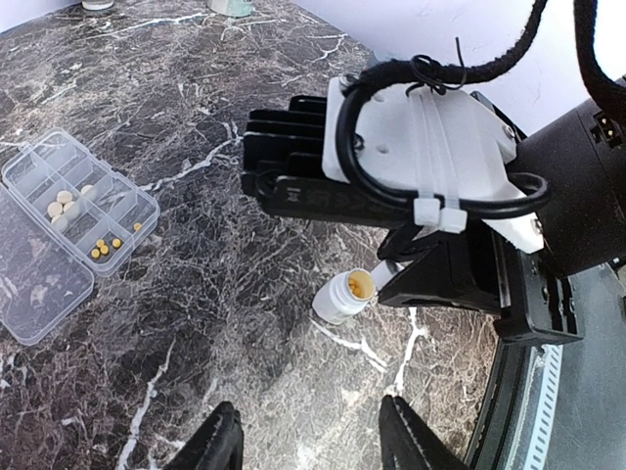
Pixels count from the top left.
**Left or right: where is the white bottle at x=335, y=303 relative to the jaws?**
right

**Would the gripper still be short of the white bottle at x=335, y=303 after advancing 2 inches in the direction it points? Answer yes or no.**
Yes.

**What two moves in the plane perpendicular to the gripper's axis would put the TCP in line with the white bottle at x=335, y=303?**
0.7 inches to the right / 1.6 inches down.

